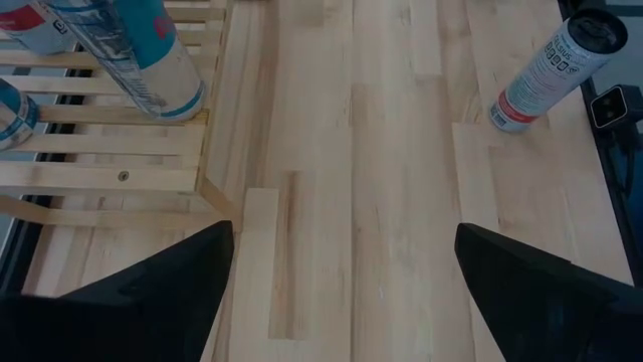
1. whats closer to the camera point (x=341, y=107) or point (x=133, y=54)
point (x=133, y=54)
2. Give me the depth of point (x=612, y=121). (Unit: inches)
16
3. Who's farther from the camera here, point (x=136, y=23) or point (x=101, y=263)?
point (x=101, y=263)
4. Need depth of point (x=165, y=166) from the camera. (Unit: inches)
10
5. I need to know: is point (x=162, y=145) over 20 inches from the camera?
No.
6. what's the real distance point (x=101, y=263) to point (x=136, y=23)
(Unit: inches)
12
